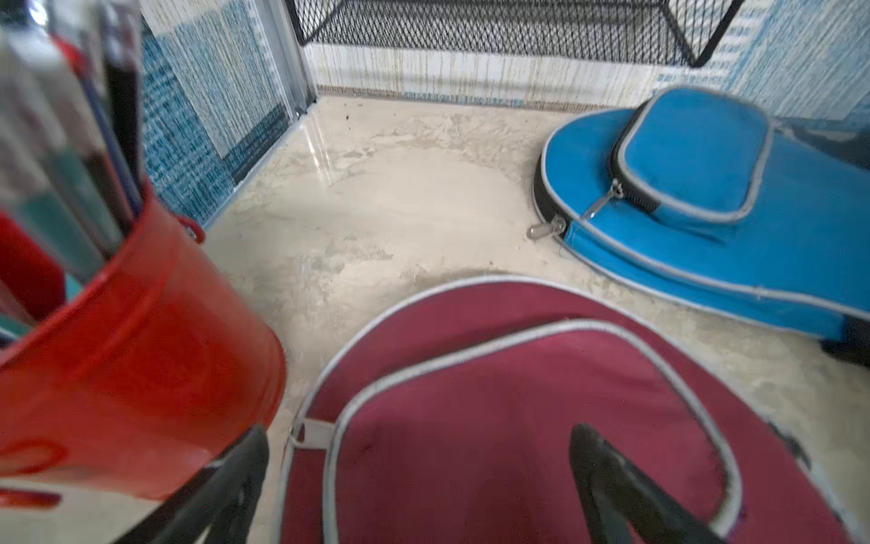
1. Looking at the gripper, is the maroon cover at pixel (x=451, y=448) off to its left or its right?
Right
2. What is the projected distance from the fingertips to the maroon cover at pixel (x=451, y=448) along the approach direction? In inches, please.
0.8 in
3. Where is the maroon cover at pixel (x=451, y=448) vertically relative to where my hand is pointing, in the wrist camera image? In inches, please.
Down: 1.5 in
